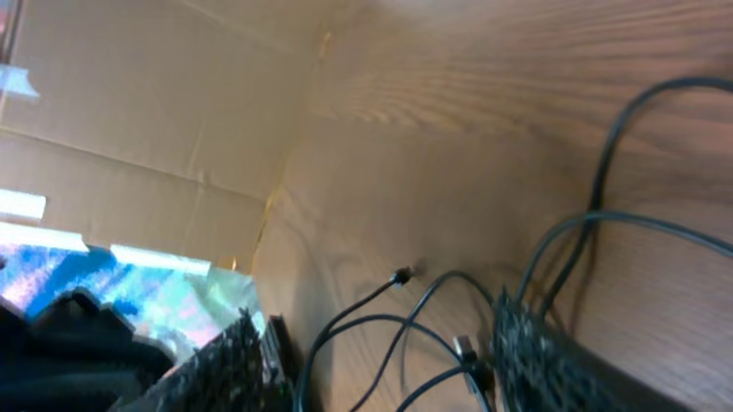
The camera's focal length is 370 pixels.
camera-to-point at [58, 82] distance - 75.6cm.
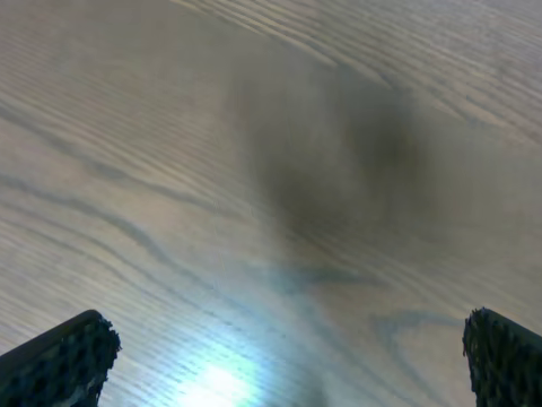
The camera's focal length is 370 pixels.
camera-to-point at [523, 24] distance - 37.3cm.
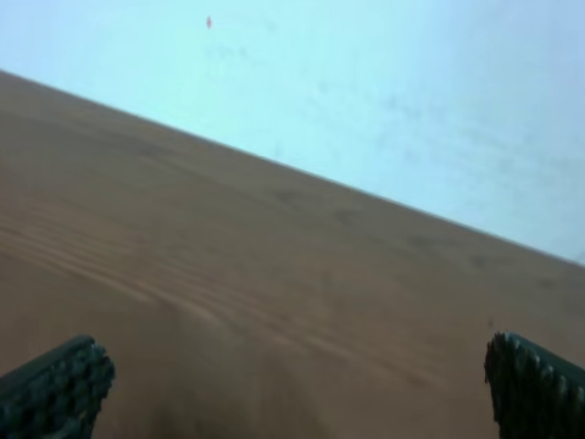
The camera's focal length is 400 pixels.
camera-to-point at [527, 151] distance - 57.6cm.
